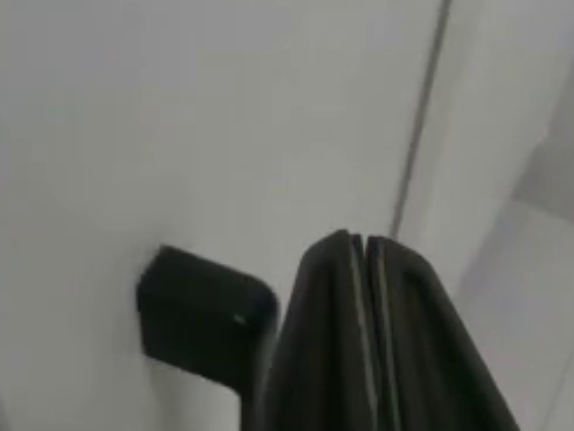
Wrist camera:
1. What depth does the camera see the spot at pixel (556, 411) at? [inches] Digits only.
35.2
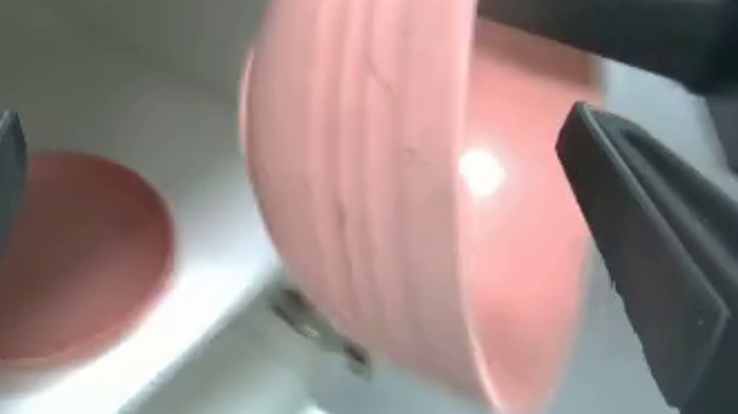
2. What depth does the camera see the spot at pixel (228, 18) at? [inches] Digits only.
19.4
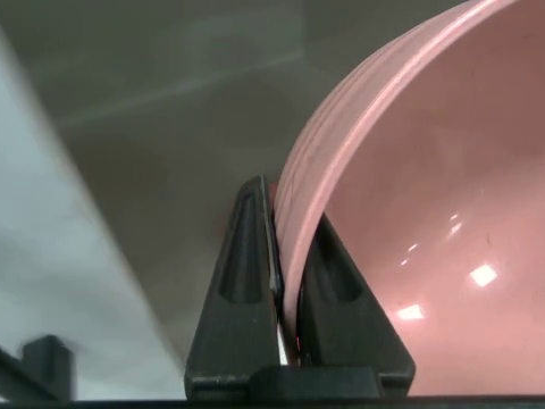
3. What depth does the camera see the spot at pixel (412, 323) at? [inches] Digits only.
6.0
